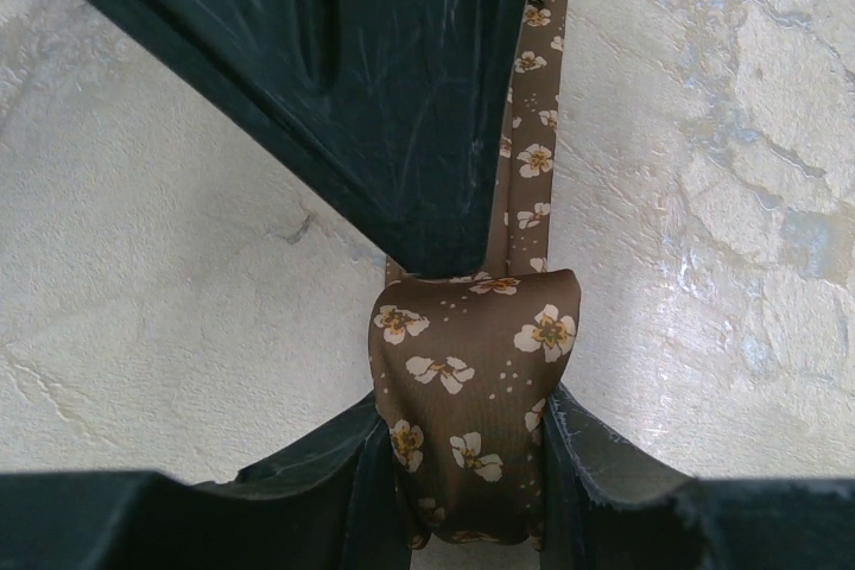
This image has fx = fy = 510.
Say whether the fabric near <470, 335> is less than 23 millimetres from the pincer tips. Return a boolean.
False
